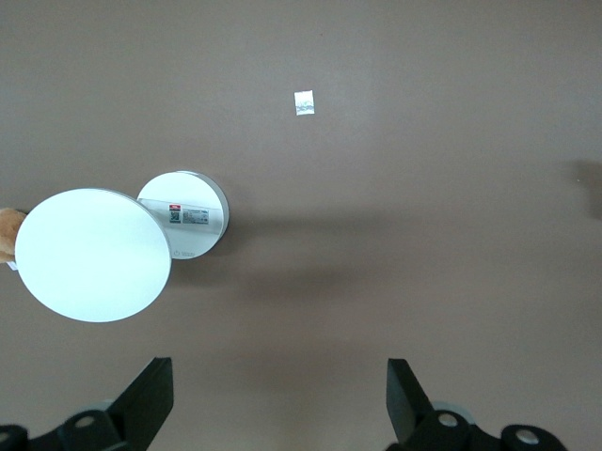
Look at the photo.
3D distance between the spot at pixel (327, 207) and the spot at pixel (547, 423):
51.5 cm
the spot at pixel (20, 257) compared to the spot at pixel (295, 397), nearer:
the spot at pixel (20, 257)
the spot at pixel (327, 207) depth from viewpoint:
51.3 cm
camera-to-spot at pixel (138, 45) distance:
46.3 cm
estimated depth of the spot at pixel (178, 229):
49.0 cm
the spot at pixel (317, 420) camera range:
58.8 cm
